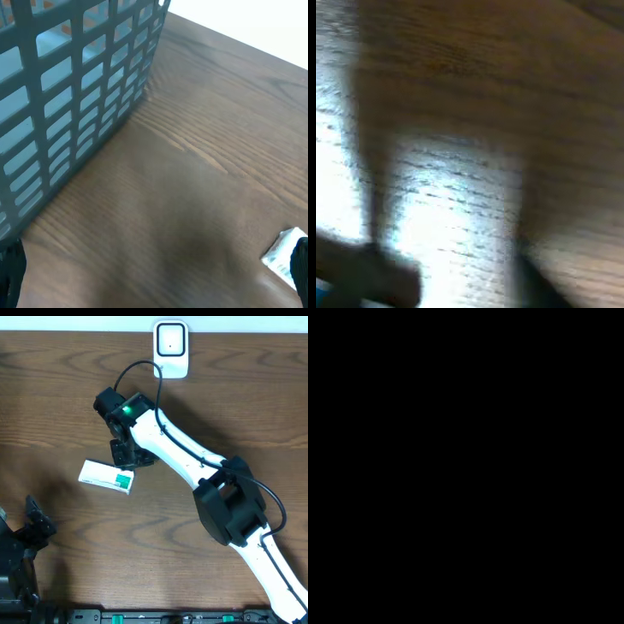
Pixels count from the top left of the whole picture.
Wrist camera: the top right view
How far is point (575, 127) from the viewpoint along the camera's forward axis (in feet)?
0.269

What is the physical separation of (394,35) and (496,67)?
0.070 ft

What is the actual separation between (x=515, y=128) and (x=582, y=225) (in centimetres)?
3.3

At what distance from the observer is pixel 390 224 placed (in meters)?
0.093

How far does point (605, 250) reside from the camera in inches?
3.94

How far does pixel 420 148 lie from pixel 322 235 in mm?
37

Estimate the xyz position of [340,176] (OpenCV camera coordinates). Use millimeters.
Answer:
(-31, 5, 85)

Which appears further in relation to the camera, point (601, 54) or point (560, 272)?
point (560, 272)

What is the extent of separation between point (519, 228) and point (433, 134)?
3.4cm

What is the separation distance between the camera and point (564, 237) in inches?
3.82

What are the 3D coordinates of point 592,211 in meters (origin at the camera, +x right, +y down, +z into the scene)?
(0.029, 0.014, 0.093)

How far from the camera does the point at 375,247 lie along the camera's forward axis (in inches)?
3.79

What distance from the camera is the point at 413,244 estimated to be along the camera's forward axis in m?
0.096

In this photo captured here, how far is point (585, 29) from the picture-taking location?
7.2 cm

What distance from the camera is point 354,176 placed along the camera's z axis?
8.5cm

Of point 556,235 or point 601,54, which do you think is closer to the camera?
point 601,54

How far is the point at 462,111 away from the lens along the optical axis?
7.9cm

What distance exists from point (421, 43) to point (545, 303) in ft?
0.184

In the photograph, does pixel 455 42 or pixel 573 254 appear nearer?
pixel 455 42

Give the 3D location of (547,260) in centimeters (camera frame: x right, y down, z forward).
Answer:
(2.0, 2.8, 10.1)

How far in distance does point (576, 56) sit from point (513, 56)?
0.012 meters
